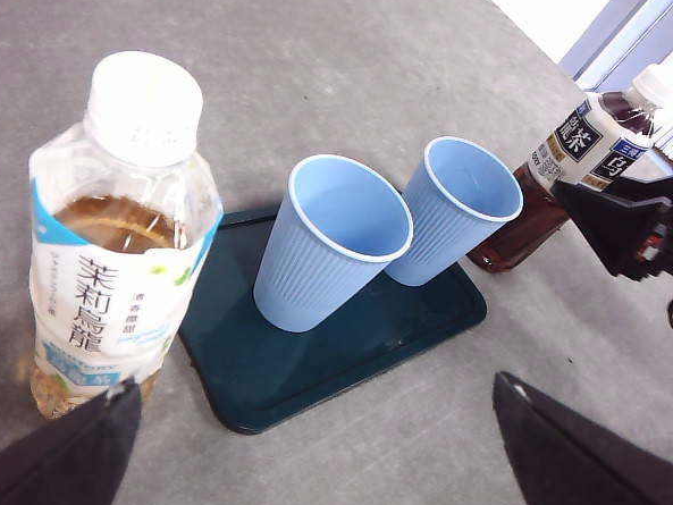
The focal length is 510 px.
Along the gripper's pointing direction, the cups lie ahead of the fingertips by 16.5 cm.
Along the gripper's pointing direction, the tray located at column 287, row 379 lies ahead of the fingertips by 19.3 cm.
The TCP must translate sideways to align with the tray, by 2.2 cm to the left.
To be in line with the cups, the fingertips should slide 0.4 cm to the right.
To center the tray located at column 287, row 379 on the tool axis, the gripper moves 2.2 cm to the left and 12.2 cm down.
